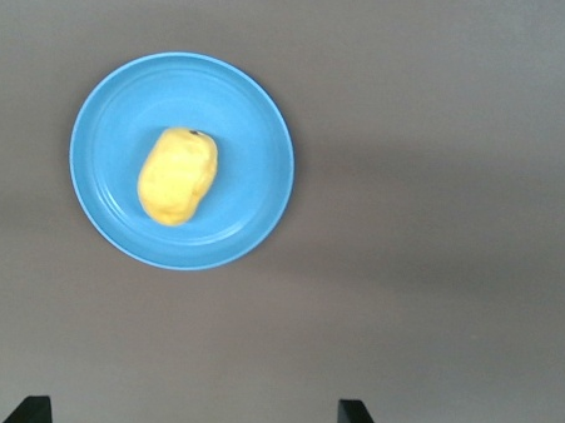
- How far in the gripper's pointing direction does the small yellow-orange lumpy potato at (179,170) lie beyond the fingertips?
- 25.0 centimeters.
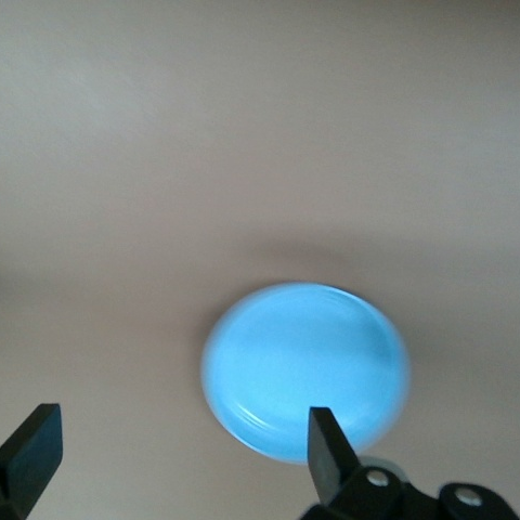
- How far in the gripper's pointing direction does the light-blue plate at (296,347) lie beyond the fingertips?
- 27.2 centimeters.
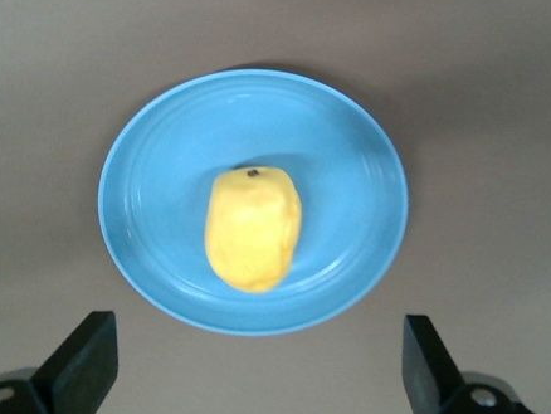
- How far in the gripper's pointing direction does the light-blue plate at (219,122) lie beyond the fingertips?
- 15.5 centimeters.
